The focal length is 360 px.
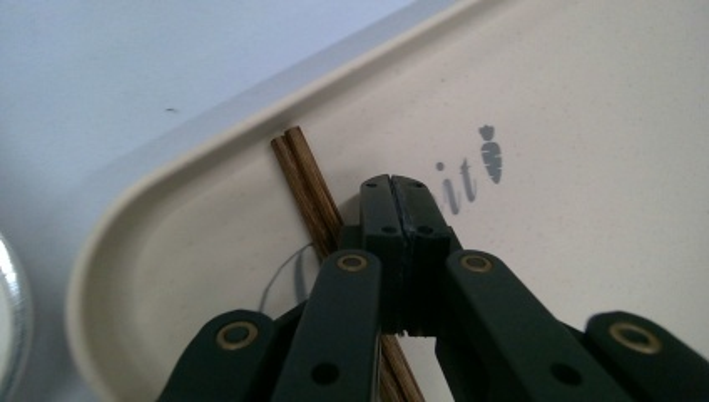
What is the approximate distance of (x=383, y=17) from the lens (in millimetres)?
119

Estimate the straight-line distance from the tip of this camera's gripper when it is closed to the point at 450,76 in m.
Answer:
0.050

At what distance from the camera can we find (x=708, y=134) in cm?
16.8

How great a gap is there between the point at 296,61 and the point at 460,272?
0.255ft

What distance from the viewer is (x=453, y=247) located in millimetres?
78

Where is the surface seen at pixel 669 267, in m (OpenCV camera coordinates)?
(0.135, 0.028, 0.154)

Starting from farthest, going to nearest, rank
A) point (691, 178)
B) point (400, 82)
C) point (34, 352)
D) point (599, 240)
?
1. point (691, 178)
2. point (599, 240)
3. point (400, 82)
4. point (34, 352)

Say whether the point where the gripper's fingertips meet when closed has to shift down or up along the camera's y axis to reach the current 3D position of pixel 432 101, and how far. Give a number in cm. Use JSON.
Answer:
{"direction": "up", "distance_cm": 3.5}

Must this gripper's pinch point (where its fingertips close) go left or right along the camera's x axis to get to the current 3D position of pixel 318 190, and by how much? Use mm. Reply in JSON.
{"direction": "left", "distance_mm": 20}

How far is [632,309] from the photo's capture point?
14.5 centimetres

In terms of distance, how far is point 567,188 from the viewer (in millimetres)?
137

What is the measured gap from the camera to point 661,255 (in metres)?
0.153

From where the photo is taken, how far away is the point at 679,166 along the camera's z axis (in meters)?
0.160

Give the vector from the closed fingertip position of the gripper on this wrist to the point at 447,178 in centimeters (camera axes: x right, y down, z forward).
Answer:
(2.1, -0.9, 0.8)

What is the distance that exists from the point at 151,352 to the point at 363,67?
0.092 meters

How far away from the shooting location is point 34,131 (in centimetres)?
8.6

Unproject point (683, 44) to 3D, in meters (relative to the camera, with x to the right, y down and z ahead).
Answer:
(0.151, -0.072, 0.166)

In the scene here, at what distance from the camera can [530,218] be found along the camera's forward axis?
0.130m

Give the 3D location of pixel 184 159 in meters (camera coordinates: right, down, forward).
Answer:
(-0.040, -0.010, 0.084)

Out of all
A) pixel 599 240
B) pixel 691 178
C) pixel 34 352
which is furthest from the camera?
pixel 691 178

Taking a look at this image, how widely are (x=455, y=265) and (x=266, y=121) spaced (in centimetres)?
5.8

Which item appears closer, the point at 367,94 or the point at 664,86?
the point at 367,94

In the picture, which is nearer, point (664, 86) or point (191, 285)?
point (191, 285)

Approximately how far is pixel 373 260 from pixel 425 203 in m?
0.024

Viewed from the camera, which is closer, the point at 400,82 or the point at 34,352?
the point at 34,352

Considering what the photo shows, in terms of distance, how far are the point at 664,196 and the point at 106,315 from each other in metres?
0.206
